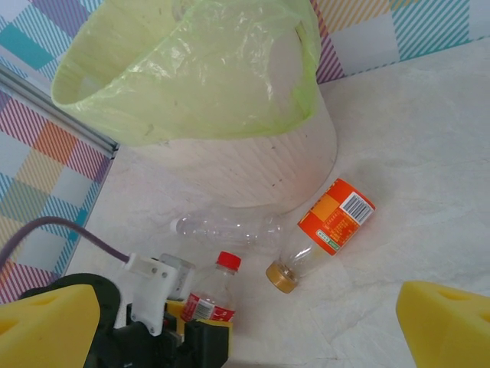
> On which side, left or right, of the fingers is the orange-and-white label at (342, 208)?
right
> To get the tool pointing straight at the red-labelled bottle at (211, 300), which way do I go and by how much? Report lengths in inches. A rough figure will do. Positive means right and up.
-2, -8
> How far forward must the end effector still travel before its fingertips draw level with the orange-and-white label at (342, 208)? Report lengths in inches. A rough figure will do.
9
> What is the projected distance from the fingertips to the red-labelled bottle at (211, 300) along the approach direction? Report lengths in inches. A rough figure will do.
8
